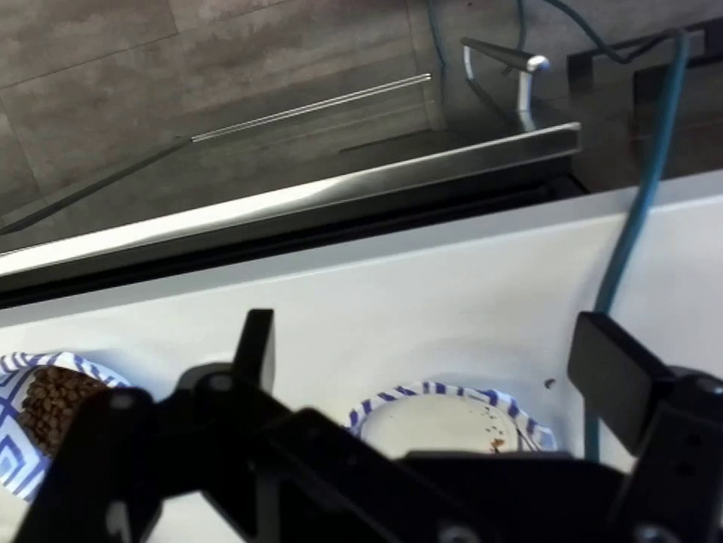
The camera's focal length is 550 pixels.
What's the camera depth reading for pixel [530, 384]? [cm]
36.1 centimetres

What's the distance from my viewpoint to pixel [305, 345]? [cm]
36.6 centimetres

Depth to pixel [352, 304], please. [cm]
35.0 centimetres

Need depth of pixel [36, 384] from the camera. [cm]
39.0 centimetres

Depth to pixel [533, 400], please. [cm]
36.6 centimetres

